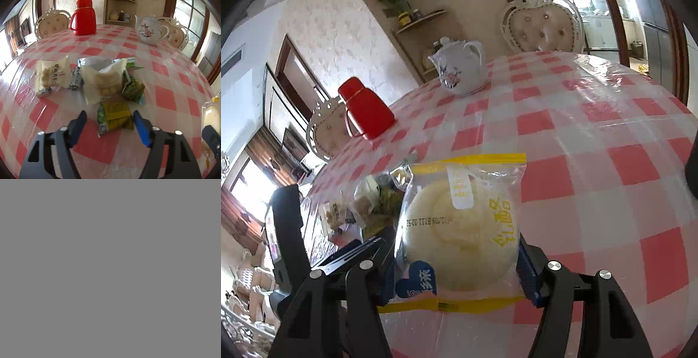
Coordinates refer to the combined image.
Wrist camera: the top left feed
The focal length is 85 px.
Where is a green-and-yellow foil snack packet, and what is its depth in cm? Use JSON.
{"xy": [115, 117], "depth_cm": 10.5}
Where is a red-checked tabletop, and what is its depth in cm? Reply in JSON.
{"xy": [165, 96], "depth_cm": 15.8}
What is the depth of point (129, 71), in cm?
19.7
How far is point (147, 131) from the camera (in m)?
0.070
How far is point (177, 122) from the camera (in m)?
0.120
